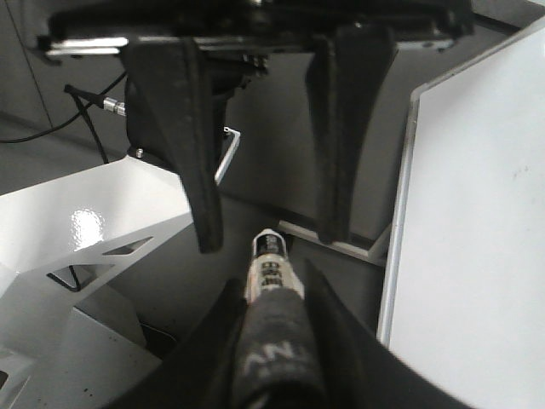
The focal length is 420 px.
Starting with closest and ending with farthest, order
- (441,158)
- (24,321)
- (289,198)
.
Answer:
(24,321) → (441,158) → (289,198)

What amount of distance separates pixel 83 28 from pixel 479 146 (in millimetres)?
505

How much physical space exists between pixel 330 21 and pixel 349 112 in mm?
32

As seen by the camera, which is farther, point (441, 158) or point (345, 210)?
point (441, 158)

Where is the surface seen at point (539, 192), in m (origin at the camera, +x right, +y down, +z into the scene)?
(0.270, -0.002, 0.424)

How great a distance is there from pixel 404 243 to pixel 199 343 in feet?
1.616

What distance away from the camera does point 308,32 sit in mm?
148

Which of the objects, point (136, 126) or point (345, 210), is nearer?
point (345, 210)

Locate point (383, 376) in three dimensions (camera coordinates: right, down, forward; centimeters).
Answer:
(1.9, 3.0, 6.9)

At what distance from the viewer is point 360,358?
74mm

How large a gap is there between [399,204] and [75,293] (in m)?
0.438

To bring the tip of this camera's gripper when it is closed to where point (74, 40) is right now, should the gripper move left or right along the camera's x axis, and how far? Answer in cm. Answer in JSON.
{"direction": "left", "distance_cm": 7.1}

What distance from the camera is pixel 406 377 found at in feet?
0.227

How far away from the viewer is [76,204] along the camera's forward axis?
438 millimetres

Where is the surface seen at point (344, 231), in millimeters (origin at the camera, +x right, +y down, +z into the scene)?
(28, 14, 156)

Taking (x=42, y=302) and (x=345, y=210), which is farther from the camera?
(x=42, y=302)

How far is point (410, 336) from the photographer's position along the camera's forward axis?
1.466 ft

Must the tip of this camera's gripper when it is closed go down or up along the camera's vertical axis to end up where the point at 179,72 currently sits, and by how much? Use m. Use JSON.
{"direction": "up", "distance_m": 0.071}

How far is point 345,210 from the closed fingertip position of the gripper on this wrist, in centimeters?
5.2

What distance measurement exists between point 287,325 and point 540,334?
35.5cm

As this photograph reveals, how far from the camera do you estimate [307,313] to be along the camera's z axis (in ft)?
0.304

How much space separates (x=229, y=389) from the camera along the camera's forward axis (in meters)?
0.067

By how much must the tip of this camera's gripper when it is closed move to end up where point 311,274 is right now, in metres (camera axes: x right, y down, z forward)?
(0.009, -0.009, 0.002)

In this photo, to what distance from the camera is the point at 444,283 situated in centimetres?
45.3

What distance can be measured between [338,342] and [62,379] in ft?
1.921

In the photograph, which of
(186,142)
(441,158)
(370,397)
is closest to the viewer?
(370,397)

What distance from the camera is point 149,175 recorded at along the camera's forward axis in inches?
17.35
